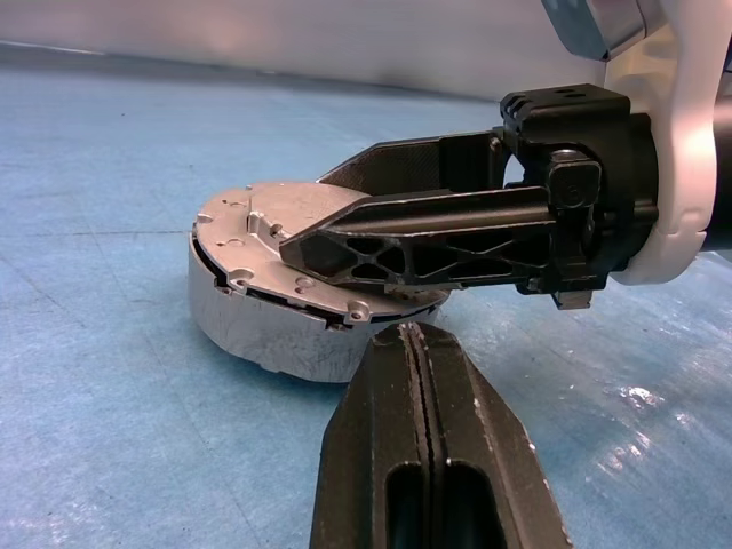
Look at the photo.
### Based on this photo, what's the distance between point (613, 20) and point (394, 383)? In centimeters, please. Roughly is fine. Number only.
11

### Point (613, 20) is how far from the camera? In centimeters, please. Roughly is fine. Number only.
11

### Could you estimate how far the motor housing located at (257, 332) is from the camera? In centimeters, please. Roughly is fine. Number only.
13

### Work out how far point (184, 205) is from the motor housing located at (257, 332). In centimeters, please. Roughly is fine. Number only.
13

